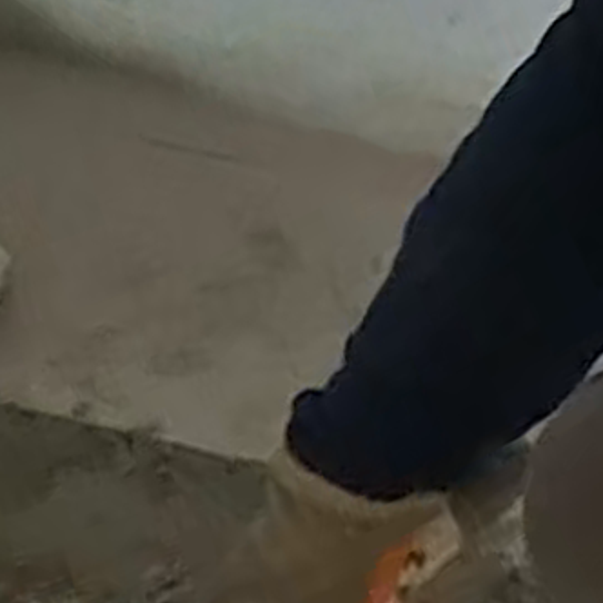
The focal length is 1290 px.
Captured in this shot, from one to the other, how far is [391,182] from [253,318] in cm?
16.6

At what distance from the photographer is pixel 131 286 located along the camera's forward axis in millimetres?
1007

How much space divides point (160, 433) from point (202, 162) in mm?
316

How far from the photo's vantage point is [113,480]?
0.84m

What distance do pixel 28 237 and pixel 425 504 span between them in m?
0.58

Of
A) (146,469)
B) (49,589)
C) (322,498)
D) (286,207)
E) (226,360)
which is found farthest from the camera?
(286,207)

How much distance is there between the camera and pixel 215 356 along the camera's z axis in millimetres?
960

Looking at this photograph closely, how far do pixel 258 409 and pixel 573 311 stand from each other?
1.314 ft

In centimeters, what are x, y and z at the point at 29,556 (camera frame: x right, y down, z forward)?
(-16.6, 15.6, 78.2)

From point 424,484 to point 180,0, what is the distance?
0.69m

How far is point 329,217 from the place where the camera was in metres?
1.05

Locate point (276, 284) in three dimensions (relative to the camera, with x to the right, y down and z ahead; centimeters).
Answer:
(-1.9, -1.4, 100.6)

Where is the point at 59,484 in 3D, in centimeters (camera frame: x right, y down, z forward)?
(-15.6, 11.8, 82.7)

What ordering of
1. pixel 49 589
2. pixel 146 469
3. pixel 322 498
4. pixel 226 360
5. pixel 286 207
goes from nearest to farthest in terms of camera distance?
1. pixel 322 498
2. pixel 49 589
3. pixel 146 469
4. pixel 226 360
5. pixel 286 207

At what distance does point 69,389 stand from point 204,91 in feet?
1.19

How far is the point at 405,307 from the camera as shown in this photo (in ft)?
1.75

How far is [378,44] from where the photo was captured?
3.611 ft

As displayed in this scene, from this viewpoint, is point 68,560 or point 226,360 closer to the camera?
point 68,560

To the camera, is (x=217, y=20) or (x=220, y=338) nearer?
(x=220, y=338)

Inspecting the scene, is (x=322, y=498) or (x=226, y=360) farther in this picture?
(x=226, y=360)

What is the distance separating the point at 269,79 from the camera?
113.4cm

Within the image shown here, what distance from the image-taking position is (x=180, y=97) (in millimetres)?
1164

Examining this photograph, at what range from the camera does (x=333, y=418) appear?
21.87 inches
